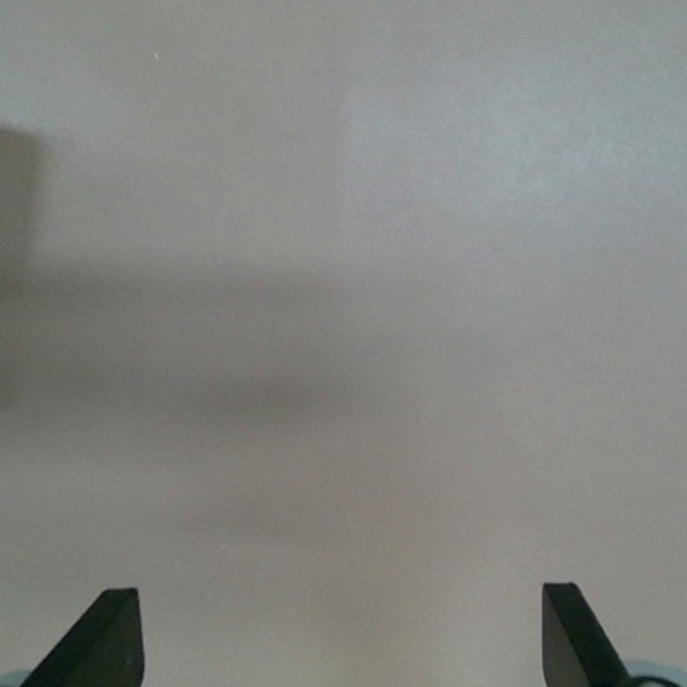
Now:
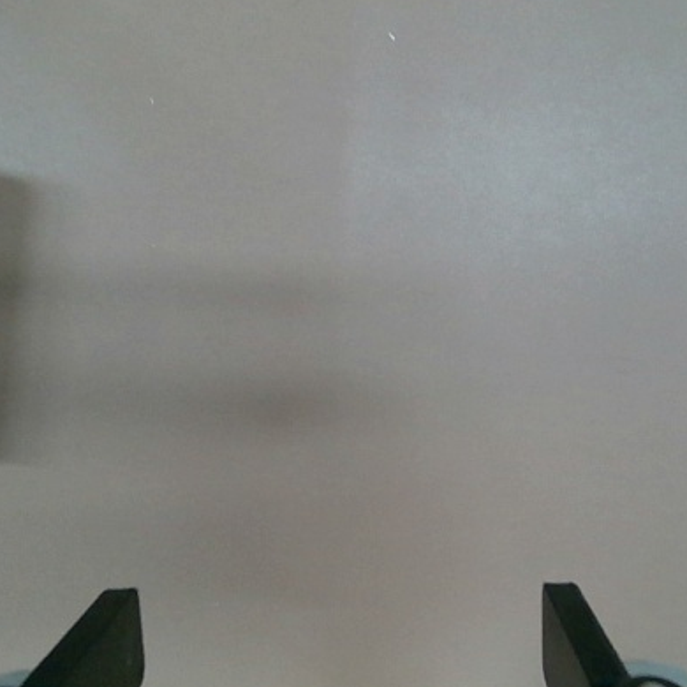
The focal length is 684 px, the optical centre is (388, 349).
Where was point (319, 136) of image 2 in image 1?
[320, 91]
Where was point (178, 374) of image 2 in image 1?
[184, 325]
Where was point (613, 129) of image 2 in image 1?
[606, 84]
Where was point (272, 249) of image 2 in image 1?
[274, 202]
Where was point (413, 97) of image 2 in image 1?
[411, 53]
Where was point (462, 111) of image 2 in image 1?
[459, 67]
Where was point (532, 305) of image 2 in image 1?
[527, 257]
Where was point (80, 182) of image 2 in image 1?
[88, 137]
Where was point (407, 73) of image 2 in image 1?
[405, 29]
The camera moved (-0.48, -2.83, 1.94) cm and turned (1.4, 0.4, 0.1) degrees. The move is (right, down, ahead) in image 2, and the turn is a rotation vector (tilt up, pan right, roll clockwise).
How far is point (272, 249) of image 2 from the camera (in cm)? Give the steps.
Match in image 1: (274, 202)
Lens distortion: small
Corrected for the turn = (274, 202) rotated by (-1.4, -0.4, -0.1) degrees = (269, 219)
Parallax in y = 219 - 249 = -30 px
Pixels from centre = 219 - 349 = -130 px
Depth = (focal length * move down - pixels from centre * move ahead) / parallax = (684 * (-2.83) - (-130) * 1.94) / (-30) = (-1935.72 - (-252.2)) / (-30) = -1683.52 / (-30) = 56.1 cm
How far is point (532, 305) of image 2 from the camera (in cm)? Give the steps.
Match in image 1: (527, 257)
Lens distortion: small
Corrected for the turn = (527, 257) rotated by (-1.4, -0.4, -0.1) degrees = (521, 274)
Parallax in y = 274 - 305 = -31 px
Pixels from centre = 274 - 349 = -75 px
Depth = (focal length * move down - pixels from centre * move ahead) / parallax = (684 * (-2.83) - (-75) * 1.94) / (-31) = (-1935.72 - (-145.5)) / (-31) = -1790.22 / (-31) = 57.7 cm
